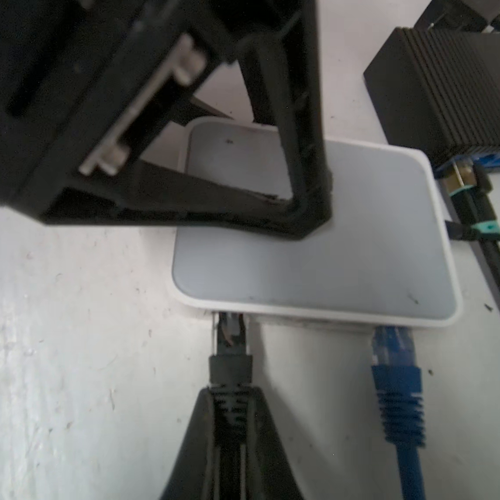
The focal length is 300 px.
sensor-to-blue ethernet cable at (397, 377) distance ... 9.7 cm.
